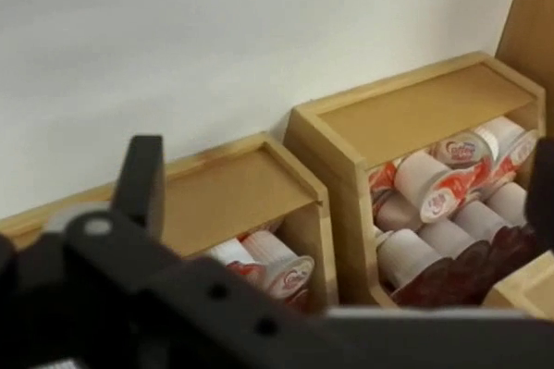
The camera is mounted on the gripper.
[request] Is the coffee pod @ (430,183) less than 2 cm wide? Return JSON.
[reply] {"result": false}
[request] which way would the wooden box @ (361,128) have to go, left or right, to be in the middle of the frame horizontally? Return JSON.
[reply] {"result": "left"}
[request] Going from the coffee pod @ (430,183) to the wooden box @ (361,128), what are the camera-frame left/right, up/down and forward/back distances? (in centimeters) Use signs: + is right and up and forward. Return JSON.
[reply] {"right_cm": -3.8, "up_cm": 3.0, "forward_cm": -0.8}
